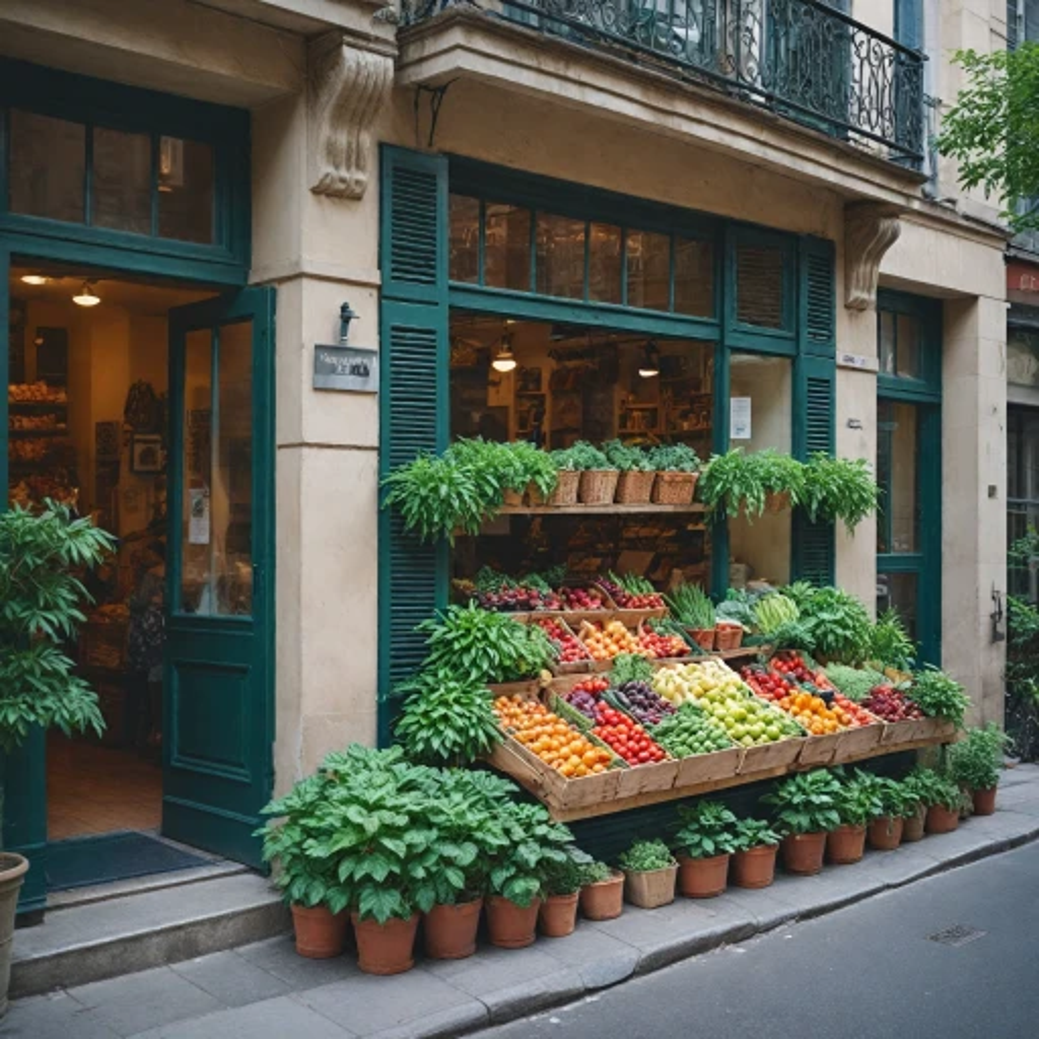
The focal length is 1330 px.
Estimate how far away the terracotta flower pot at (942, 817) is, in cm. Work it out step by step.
Endpoints: (925, 819), (959, 819)
Actual size ≈ 26.5 cm
Size in pixels = 959 − 925 = 34 px
Distance = focal length × actual size ÷ size in pixels = 1330 × 26.5 ÷ 34 = 1036.6 cm
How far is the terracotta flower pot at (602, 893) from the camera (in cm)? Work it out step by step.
Endpoints: (610, 874), (610, 919)
Actual size ≈ 26.9 cm
Size in pixels = 919 − 874 = 45 px
Distance = focal length × actual size ÷ size in pixels = 1330 × 26.9 ÷ 45 = 795.0 cm
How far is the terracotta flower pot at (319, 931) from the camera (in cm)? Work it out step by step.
Endpoints: (292, 920), (348, 920)
Actual size ≈ 29.6 cm
Size in pixels = 348 − 292 = 56 px
Distance = focal length × actual size ÷ size in pixels = 1330 × 29.6 ÷ 56 = 703.0 cm
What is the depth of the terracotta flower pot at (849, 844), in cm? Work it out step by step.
Endpoints: (846, 824), (846, 864)
Actual size ≈ 28.1 cm
Size in pixels = 864 − 824 = 40 px
Distance = focal length × actual size ÷ size in pixels = 1330 × 28.1 ÷ 40 = 934.3 cm
